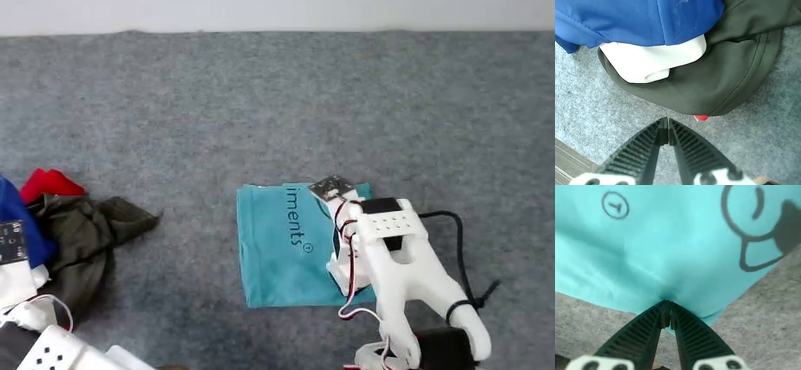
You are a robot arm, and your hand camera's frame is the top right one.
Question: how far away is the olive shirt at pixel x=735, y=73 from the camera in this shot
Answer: 14.7cm

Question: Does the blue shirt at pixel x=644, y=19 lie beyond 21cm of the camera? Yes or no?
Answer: no

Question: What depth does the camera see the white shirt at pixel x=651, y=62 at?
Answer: 15.0cm

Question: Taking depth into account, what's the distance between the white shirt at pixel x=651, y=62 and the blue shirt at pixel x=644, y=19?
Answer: 4.1cm

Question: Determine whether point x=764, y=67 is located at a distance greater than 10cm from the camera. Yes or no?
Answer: yes

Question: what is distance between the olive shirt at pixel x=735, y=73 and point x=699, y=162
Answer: 8.7cm

